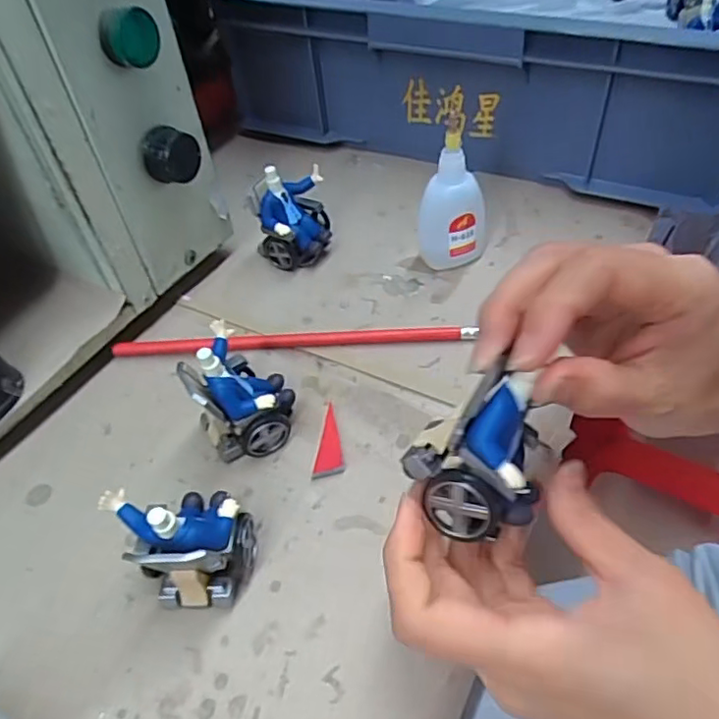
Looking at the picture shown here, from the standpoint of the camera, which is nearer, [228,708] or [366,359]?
[228,708]

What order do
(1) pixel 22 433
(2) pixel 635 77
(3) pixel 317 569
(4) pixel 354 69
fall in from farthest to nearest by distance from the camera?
(4) pixel 354 69 → (2) pixel 635 77 → (1) pixel 22 433 → (3) pixel 317 569

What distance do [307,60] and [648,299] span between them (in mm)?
396

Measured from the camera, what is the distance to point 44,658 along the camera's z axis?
0.26m

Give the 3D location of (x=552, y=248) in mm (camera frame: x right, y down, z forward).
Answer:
(67, -38, 209)

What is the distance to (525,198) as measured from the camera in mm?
467

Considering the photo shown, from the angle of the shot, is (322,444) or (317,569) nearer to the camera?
(317,569)

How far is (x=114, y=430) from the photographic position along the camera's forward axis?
0.34 meters

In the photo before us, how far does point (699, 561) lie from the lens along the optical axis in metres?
0.39

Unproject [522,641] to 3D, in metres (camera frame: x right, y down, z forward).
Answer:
(0.048, 0.083, 0.178)

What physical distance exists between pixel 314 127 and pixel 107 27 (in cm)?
25.6

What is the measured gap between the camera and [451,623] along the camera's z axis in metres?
0.18

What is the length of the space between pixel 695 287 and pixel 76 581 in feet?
0.95

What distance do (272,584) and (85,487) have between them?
11.9 centimetres

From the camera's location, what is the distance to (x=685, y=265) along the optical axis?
8.02 inches

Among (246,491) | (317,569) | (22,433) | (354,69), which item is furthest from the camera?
(354,69)

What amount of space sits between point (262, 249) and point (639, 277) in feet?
0.95

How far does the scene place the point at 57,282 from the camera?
397 mm

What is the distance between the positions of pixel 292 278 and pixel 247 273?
3.3 cm

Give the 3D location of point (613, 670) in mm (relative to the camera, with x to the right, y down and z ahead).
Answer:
(74, 90, 176)

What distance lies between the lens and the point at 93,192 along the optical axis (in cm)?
32.9

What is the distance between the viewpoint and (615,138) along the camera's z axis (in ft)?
1.39

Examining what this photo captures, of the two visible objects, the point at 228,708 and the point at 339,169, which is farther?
the point at 339,169
